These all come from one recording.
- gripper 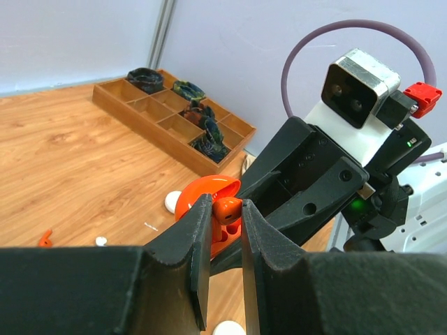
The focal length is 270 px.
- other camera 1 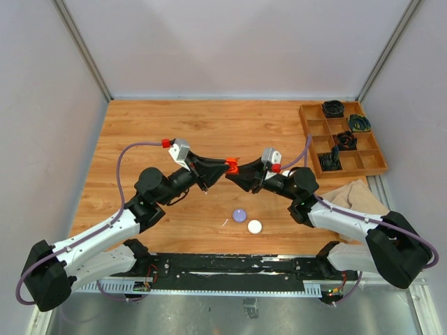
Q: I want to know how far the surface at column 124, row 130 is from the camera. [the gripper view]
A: 62.2cm
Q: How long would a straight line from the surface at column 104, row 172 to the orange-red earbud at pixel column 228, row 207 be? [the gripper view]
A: 43.6cm
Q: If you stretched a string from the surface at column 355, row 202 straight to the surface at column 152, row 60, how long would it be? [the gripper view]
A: 80.2cm
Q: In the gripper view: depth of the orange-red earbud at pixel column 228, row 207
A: 13.9cm
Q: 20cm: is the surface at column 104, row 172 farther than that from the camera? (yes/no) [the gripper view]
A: yes
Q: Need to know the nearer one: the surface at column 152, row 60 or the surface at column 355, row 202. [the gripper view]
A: the surface at column 355, row 202
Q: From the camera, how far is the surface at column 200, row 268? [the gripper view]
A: 8.1cm
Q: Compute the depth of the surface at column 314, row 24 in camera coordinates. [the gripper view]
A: 65.1cm
